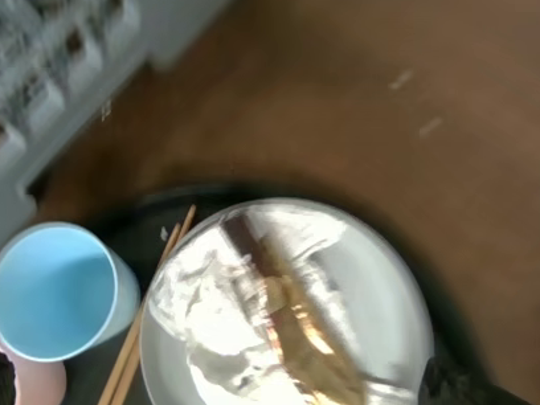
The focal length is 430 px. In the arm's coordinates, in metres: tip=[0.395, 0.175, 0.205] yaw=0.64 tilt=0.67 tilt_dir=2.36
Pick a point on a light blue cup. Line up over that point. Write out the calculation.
Light blue cup: at (61, 282)
Going straight down, the gripper lands at: (249, 341)
Offset right in the image ≈ -0.123 m
Offset up in the image ≈ 0.036 m
Image right, in the arm's axes = (cos(yaw), sin(yaw)) = (cos(0.64), sin(0.64)) = (0.802, 0.597)
Image up, in the arm's axes = (-sin(yaw), cos(yaw)) = (-0.597, 0.802)
Move = offset right * image right + offset up * image up = -0.123 * (0.802, 0.597) + 0.036 * (-0.597, 0.802) = (-0.120, -0.045) m
New position = tip + move = (0.395, 0.175) + (-0.120, -0.045) = (0.275, 0.130) m
Distance to move = sqrt((-0.120)^2 + (-0.045)^2) = 0.128 m
Already lined up (within 0.02 m)? 0.128 >= 0.02, so no
